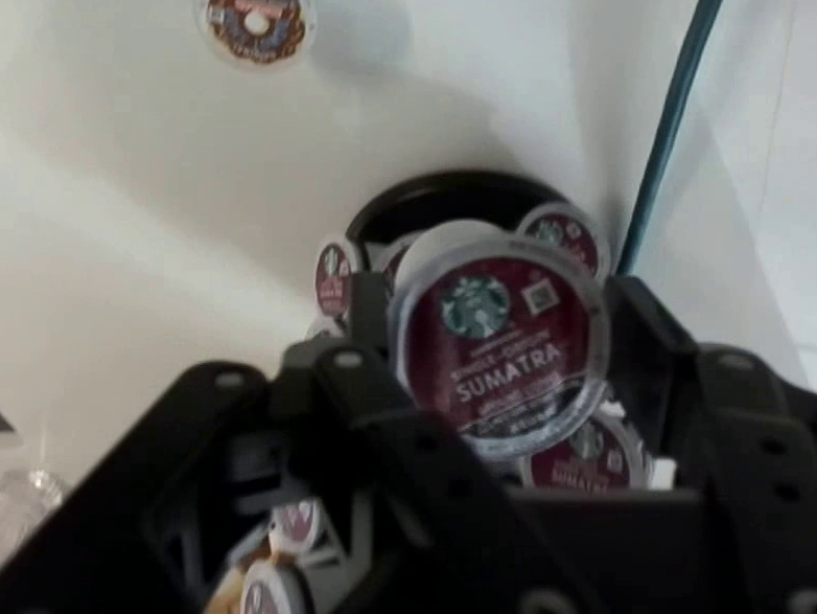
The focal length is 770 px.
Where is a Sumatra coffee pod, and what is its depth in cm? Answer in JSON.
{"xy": [498, 317], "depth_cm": 16.6}
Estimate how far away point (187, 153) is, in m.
0.42
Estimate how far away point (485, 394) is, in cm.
16.7
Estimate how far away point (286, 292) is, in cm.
49.7
